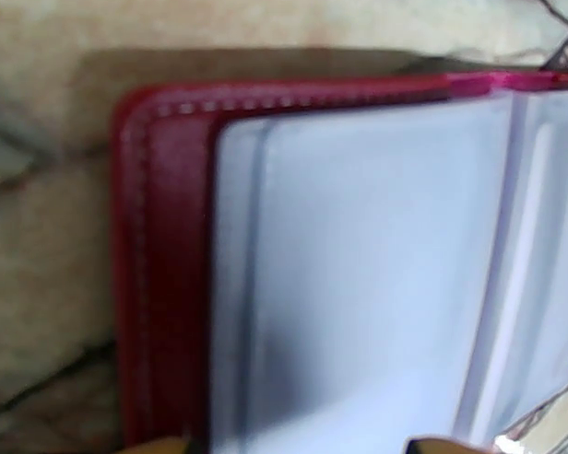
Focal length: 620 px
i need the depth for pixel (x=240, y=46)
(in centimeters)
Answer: About 8.3 centimetres.
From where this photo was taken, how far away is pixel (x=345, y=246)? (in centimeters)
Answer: About 9.5 centimetres.
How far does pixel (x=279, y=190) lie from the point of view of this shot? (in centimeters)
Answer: About 8.4 centimetres.
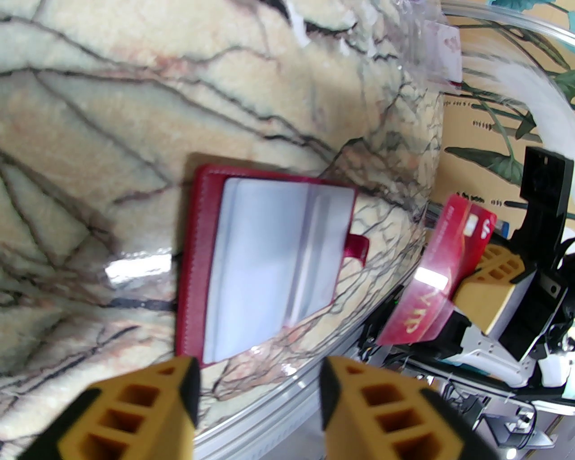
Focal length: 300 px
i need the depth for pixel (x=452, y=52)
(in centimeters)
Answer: About 28.2 centimetres.
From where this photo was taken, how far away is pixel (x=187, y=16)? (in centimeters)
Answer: About 9.3 centimetres.
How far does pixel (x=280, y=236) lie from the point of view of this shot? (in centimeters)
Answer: About 15.7 centimetres.
